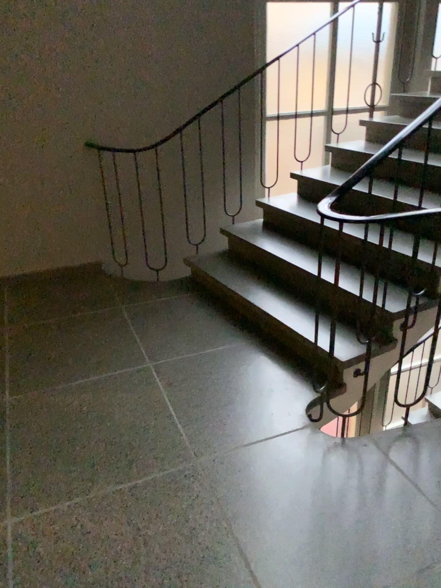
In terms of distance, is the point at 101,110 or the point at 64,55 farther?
the point at 101,110

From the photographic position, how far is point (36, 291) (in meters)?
3.34

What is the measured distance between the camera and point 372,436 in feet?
6.41

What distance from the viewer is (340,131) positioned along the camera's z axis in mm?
4008

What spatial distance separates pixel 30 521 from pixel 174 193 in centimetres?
254

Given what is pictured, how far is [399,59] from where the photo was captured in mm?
4199

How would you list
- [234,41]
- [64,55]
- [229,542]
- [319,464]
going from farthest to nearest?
[234,41] → [64,55] → [319,464] → [229,542]

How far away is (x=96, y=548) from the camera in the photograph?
60.3 inches

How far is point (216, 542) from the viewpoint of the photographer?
1.54 metres

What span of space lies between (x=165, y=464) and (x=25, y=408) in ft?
2.46

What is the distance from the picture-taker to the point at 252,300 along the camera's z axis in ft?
8.93

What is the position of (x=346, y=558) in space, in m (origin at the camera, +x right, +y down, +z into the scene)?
(0.39, 0.82, 1.48)

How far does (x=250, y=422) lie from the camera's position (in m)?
2.06

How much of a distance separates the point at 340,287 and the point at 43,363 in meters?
1.55

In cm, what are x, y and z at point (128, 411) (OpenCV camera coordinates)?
(-40, 55, 215)

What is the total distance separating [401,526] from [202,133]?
2.87 metres

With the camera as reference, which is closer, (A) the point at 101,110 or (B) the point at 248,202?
(A) the point at 101,110

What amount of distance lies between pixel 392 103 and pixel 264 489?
3435 mm

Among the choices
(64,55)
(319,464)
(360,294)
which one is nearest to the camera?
(319,464)

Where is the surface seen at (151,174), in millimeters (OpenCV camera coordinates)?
(-496, -825, 3553)

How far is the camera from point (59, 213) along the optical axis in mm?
3408

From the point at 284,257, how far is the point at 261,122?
114cm

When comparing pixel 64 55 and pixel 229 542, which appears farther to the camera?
pixel 64 55
